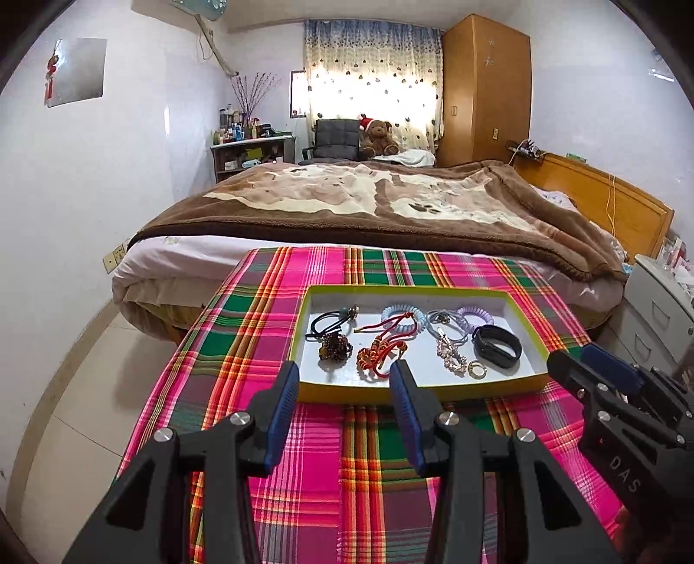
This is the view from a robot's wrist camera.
Work out which of the plaid cloth near (347, 456) and pixel (256, 273) is closer to the camera.
(1) the plaid cloth near (347, 456)
(2) pixel (256, 273)
(1) the plaid cloth near (347, 456)
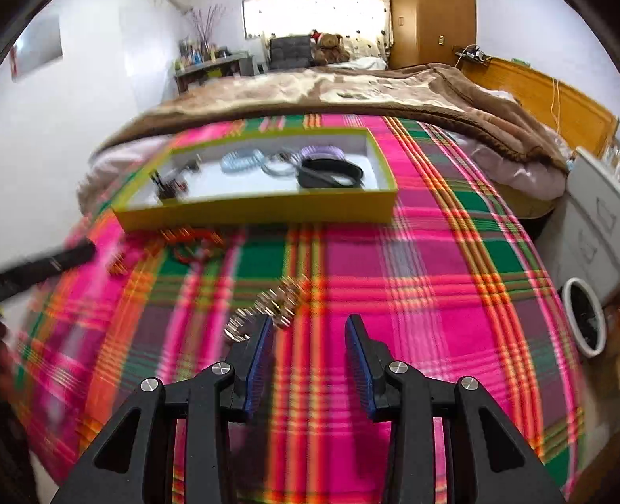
Work out which of pixel (503, 366) and pixel (219, 191) is closer to the camera.
(1) pixel (503, 366)
(2) pixel (219, 191)
(1) pixel (503, 366)
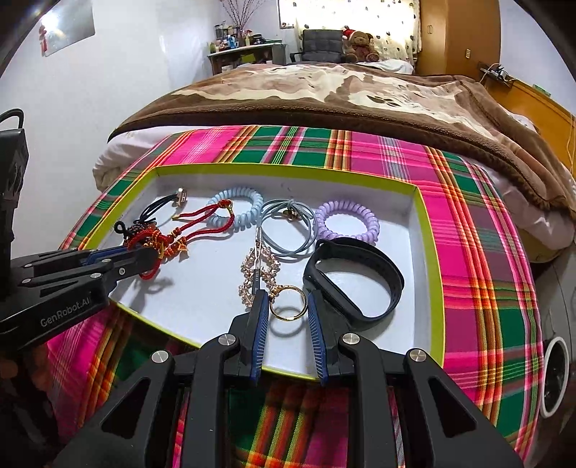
Work out which of the purple coil near (347, 221) and the rhinestone clip near (257, 274) is closer to the camera.
(1) the rhinestone clip
(2) the purple coil
(1) the rhinestone clip
